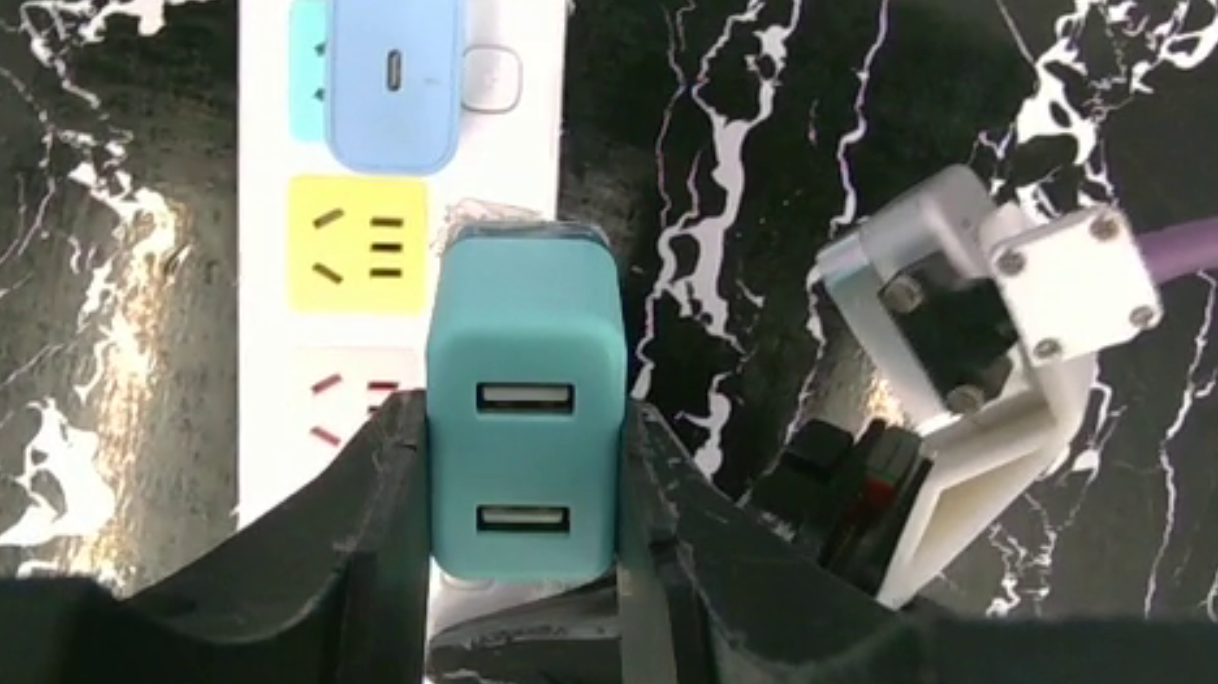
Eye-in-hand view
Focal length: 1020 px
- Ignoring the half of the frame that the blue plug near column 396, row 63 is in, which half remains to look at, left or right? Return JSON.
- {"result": "right"}
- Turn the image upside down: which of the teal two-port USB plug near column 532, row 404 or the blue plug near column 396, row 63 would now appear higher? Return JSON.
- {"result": "the teal two-port USB plug"}
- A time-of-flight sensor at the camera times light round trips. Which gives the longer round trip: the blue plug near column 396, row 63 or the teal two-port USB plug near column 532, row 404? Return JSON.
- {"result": "the blue plug"}
